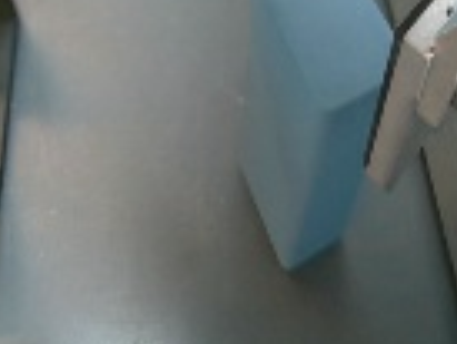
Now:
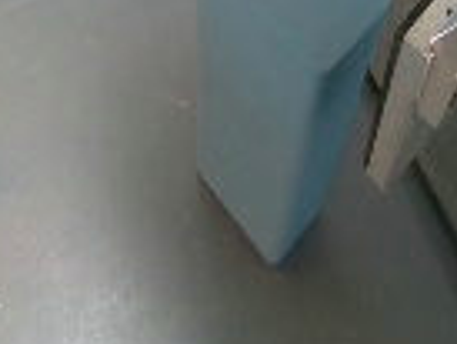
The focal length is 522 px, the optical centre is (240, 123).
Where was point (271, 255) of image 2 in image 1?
[285, 261]
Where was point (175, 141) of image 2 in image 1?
[225, 130]
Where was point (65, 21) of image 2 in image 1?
out of view
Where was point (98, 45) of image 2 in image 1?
[180, 25]
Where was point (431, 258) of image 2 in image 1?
[436, 323]
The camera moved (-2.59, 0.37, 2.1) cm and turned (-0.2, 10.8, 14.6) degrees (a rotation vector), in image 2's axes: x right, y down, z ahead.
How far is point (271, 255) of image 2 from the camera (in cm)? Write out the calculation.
Match in image 1: (285, 261)
Lens distortion: small, but non-square pixels can throw off triangulation
Estimated depth ≈ 21.1 cm
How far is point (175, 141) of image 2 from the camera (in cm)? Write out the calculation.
Match in image 1: (225, 130)
Lens distortion: small
Without the rotation = (225, 130) rotated by (0.2, -10.8, -14.6) degrees = (128, 145)
Parallax in x = 128 - 175 = -47 px
Pixels from centre = 128 - 240 = -112 px
Depth = (focal length · move right - pixels from centre · move ahead) / parallax = (522 · (-2.59) - (-112) · 2.1) / (-47) = (-1351.98 - (-235.2)) / (-47) = -1116.78 / (-47) = 23.8 cm
